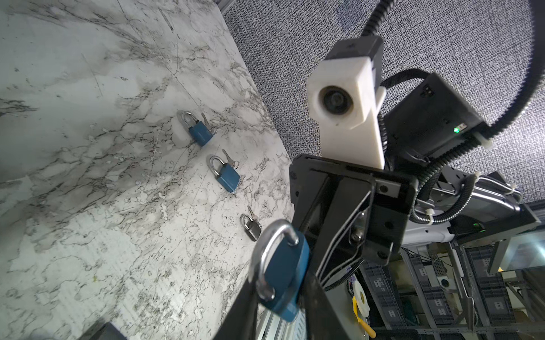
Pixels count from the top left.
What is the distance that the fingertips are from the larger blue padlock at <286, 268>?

10 millimeters.

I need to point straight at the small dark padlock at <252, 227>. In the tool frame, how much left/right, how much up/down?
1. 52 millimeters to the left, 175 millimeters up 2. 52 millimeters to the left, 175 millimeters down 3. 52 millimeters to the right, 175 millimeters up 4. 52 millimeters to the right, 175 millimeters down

2. 52 millimeters to the left, 175 millimeters down

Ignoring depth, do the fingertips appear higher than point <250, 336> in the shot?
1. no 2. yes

2. yes

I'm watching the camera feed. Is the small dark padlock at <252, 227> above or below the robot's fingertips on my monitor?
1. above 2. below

1. above

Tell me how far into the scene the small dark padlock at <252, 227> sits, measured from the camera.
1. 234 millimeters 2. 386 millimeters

2. 386 millimeters

